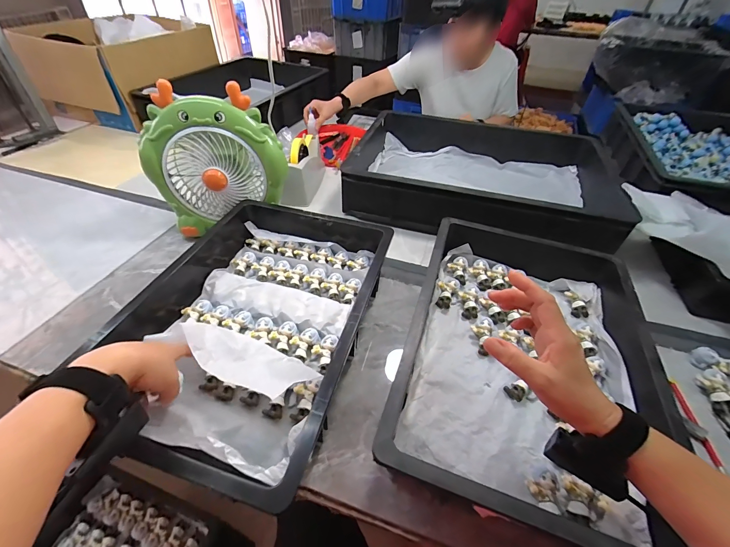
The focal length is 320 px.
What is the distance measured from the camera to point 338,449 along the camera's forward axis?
40.0 cm

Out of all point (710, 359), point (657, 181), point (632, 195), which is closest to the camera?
point (710, 359)

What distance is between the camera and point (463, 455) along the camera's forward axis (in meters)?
0.390

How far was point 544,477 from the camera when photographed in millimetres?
356

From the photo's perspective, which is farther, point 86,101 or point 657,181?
point 86,101

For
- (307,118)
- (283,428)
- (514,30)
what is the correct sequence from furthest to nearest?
(514,30) > (307,118) > (283,428)

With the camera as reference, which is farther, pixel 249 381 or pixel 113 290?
pixel 113 290

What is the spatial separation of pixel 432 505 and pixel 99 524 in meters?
0.695

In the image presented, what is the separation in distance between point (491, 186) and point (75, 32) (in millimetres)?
1397

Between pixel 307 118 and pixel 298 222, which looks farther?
pixel 307 118

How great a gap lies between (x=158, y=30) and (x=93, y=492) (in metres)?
1.273

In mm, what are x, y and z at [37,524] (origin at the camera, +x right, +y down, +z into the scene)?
(-205, 157, 201)

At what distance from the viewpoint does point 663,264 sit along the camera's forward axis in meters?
0.575

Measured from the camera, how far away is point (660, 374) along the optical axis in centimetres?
37.9

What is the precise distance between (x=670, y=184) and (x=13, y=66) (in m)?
1.549

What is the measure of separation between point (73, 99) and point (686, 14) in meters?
2.583

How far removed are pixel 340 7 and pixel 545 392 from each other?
2.198m

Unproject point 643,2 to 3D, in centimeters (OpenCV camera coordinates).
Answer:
(151.1, -146.9, 174.4)

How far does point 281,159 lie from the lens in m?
0.597

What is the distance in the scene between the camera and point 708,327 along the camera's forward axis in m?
0.511

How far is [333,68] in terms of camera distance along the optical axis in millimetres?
1998

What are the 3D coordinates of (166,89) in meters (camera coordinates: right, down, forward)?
(-0.321, -0.299, 0.520)

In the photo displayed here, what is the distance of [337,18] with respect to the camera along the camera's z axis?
1.827m
